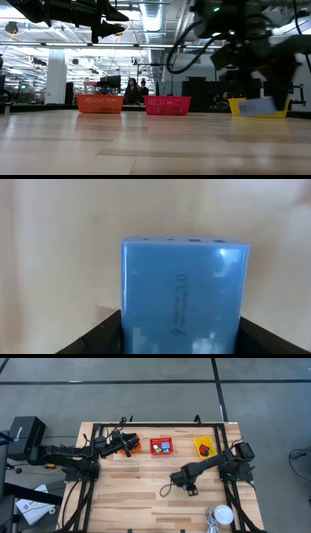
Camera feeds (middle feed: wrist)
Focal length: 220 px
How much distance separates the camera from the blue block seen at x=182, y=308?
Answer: Around 81 mm
